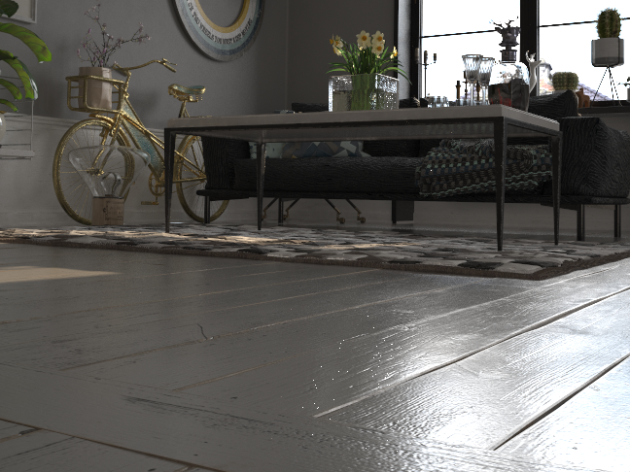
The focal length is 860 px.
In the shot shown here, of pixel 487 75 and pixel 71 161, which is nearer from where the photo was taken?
pixel 487 75

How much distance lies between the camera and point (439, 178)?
4232 mm

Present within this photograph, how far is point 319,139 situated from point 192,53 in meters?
2.04

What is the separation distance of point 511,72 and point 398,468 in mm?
2923

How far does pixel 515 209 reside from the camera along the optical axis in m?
6.15

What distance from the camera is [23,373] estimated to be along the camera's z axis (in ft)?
2.98

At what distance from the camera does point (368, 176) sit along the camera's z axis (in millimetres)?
4488

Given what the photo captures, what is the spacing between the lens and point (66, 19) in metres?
4.71

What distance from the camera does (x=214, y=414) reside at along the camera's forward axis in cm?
76

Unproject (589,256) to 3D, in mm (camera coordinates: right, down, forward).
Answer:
(844, 61, 2719)

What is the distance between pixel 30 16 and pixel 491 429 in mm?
4281

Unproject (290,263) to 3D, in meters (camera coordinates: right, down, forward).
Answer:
(-0.07, 0.08, 2.45)

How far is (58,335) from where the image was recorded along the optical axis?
1.16 metres

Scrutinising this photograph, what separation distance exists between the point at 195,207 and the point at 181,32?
1182 millimetres

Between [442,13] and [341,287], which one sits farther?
[442,13]

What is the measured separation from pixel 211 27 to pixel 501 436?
540 cm

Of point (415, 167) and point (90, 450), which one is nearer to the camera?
point (90, 450)

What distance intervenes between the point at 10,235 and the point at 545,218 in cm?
392

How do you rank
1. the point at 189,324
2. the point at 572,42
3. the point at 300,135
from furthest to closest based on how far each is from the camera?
the point at 572,42 → the point at 300,135 → the point at 189,324

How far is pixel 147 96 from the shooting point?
5.33 meters

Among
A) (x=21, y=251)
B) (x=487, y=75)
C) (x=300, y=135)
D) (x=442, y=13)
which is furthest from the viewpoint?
(x=442, y=13)

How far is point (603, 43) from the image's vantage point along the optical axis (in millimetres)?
5466

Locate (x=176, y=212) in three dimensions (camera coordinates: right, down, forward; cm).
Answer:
(-91, -16, 562)
